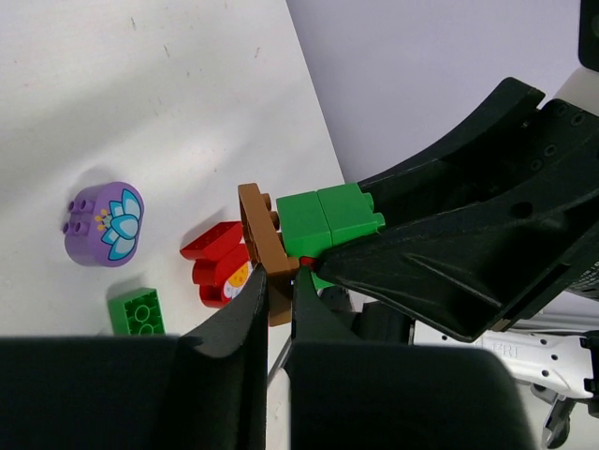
Give the depth of the spot at 537,339 relative to the camera. Answer in a sentence.
The spot at 537,339 has a depth from the camera of 429 millimeters.
camera to the brown plate at 261,229 distance pls
Answer in a sentence.
The camera sees the brown plate at 261,229 at a depth of 153 millimeters.
Which object, the spot at 546,18 or the small green brick at 136,310, has more distance to the camera? Answer in a sentence.
Depth comparison of the spot at 546,18 and the small green brick at 136,310: the farther is the spot at 546,18.
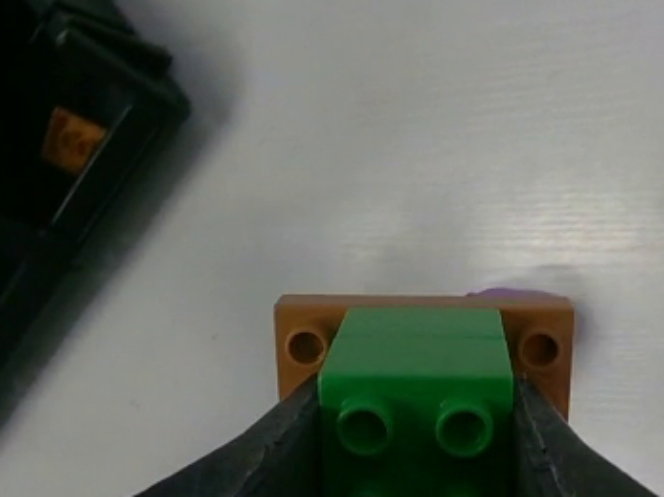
Give the depth of the green brick at 416,453 relative to the camera. Answer in a sentence.
The green brick at 416,453 has a depth from the camera of 124 millimeters.
camera to the orange plate at 307,345 distance pls
Answer in a sentence.
The camera sees the orange plate at 307,345 at a depth of 162 millimeters.
Which object, the spot at 207,278 or the spot at 634,411, has more distance to the camera? Answer in a sentence.
Depth comparison of the spot at 207,278 and the spot at 634,411: the farther is the spot at 207,278.
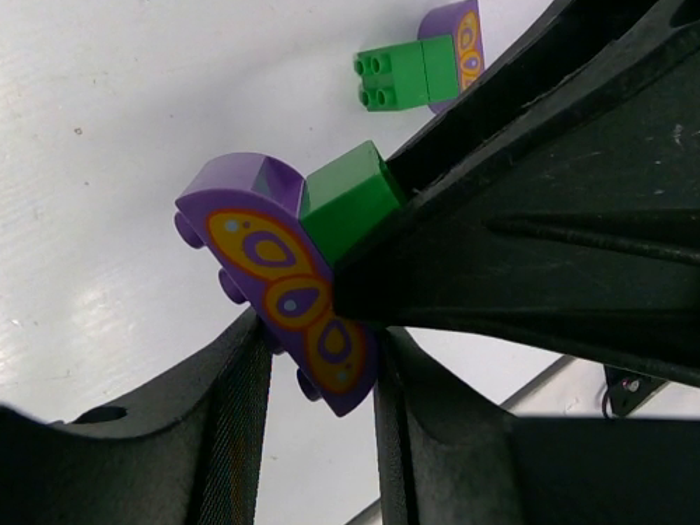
Give the depth of the white table at 66,116 relative to the camera. Answer in a sentence.
The white table at 66,116 has a depth from the camera of 229 millimeters.
camera to the green square plastic brick at 349,198 distance pls
Answer in a sentence.
The camera sees the green square plastic brick at 349,198 at a depth of 109 millimeters.
Which object, the spot at 478,129 or the spot at 56,179, has more distance to the camera? Answer in a sentence.
Depth comparison of the spot at 478,129 and the spot at 56,179: the farther is the spot at 56,179.
